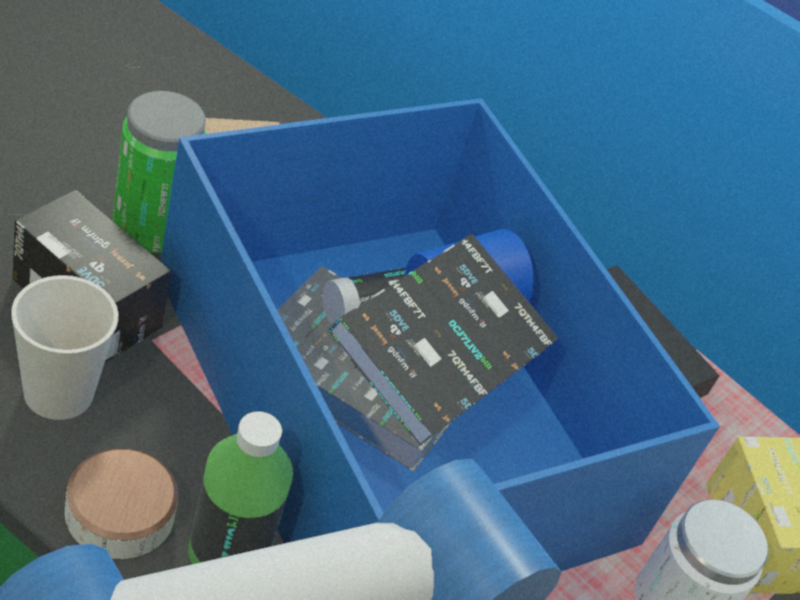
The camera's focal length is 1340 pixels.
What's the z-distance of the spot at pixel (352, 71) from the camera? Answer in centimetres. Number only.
185.4
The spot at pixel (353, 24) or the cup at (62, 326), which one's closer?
cup at (62, 326)
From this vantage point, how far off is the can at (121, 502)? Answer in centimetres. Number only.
102.7
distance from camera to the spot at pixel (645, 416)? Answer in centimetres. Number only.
111.5
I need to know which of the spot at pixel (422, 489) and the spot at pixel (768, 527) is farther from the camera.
spot at pixel (768, 527)
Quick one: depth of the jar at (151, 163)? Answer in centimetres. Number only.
117.5
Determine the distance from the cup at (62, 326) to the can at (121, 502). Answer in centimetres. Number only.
17.2
